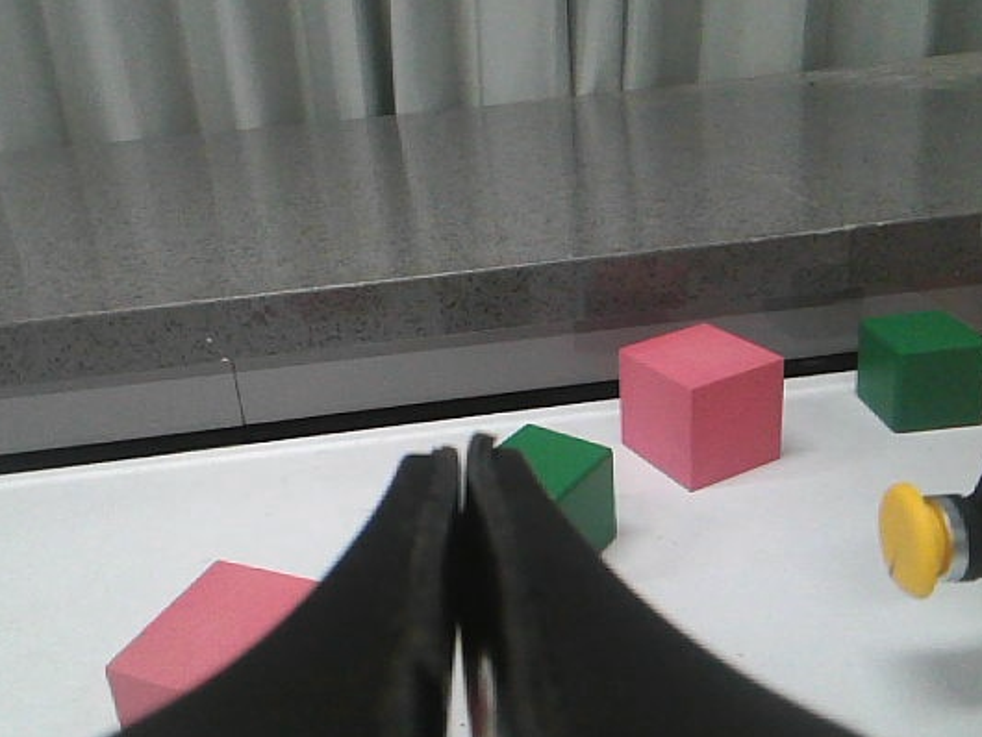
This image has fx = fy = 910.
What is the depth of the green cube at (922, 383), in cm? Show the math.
True span ≈ 6.6 cm
Opposite edges: (922, 312), (922, 428)
Apparent span = 428 - 312 = 116 px
Distance = focal length * true span / apparent span = 910 * 6.6 / 116 = 51.8 cm
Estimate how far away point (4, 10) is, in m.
1.075
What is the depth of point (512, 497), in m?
0.105
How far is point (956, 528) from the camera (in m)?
0.296
